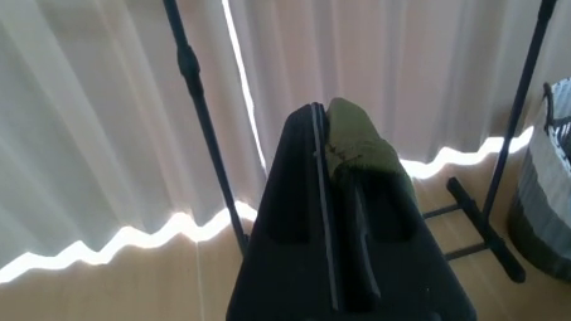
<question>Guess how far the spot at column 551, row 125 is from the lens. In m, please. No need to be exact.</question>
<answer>It's roughly 1.0 metres from the lens.</answer>
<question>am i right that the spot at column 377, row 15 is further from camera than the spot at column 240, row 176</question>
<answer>Nope.</answer>
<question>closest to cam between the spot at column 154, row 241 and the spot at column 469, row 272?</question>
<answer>The spot at column 469, row 272 sits closer.</answer>
